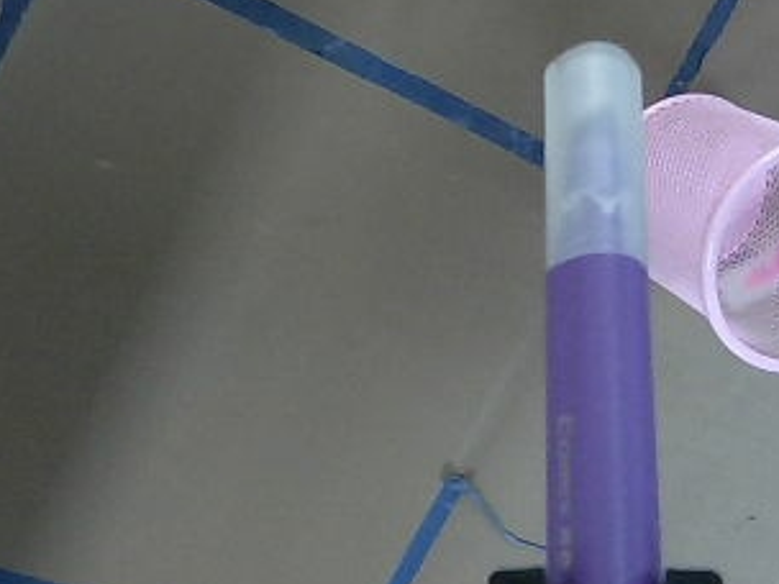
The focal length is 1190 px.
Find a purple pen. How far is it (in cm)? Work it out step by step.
Location: (598, 339)
Edge pixels: (547, 437), (655, 434)
Span in the image = √((655 − 547)² + (437 − 434)²) = 108 px
Real span ≈ 1.5 cm
Distance from the camera = focal length × real span / span in the image = 1190 × 1.5 / 108 = 16.5 cm
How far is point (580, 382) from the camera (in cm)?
16.3
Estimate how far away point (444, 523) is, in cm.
53.1
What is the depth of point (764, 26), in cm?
50.9
